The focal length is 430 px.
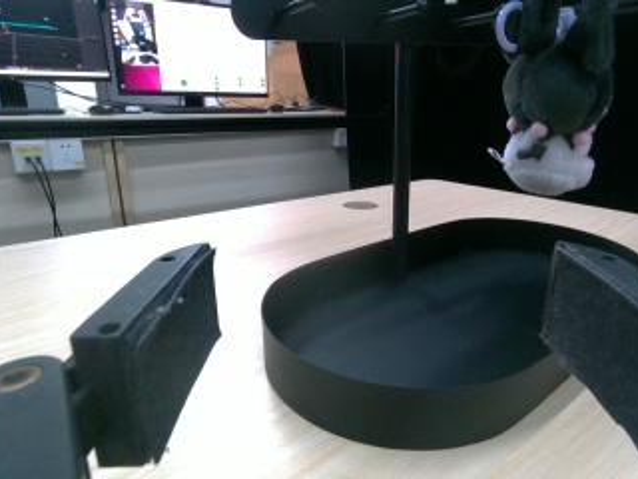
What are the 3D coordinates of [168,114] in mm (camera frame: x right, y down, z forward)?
(-467, -388, 1367)

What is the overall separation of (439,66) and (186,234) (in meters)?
0.927

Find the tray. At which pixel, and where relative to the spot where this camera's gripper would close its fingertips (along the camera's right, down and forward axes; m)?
(355, 394), offset (0.000, 0.055, 0.060)

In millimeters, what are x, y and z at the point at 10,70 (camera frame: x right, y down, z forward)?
(-993, -545, 1436)

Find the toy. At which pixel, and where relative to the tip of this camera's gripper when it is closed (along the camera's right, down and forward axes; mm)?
[551, 98], offset (129, -95, 147)

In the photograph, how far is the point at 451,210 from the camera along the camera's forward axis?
1.859 feet

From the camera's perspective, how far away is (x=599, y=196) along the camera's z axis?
0.856 metres

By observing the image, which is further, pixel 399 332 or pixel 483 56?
pixel 483 56

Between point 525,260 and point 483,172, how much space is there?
78.9 centimetres

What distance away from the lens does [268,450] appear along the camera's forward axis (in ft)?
0.589

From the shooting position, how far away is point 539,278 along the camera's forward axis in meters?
0.333

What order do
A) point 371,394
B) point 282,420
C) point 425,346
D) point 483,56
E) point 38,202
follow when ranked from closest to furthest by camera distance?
1. point 371,394
2. point 282,420
3. point 425,346
4. point 483,56
5. point 38,202

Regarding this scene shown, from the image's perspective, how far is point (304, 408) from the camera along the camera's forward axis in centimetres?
19.5

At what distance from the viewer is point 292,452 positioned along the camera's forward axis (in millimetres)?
178

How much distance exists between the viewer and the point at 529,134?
28.7 cm

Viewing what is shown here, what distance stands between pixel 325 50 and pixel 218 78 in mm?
454

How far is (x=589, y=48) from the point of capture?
0.790 ft

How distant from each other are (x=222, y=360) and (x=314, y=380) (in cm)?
8.0

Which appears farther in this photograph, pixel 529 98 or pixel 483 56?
pixel 483 56
